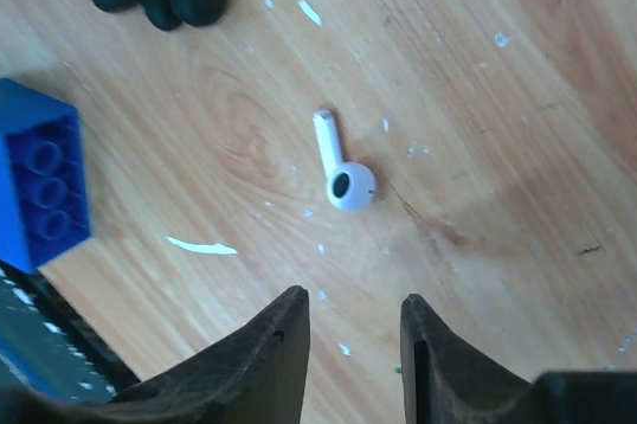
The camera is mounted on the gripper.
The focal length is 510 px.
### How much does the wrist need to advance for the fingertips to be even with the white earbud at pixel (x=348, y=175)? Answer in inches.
Approximately 1.3 inches.

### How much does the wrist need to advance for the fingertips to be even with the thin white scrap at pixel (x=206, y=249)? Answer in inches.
Approximately 1.9 inches.

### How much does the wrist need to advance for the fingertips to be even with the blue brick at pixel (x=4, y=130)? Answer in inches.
Approximately 2.2 inches.

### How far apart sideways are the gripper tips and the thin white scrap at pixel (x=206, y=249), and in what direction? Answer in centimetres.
Left 6.2 centimetres.

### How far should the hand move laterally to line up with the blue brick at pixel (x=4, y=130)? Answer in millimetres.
Left 121 millimetres.

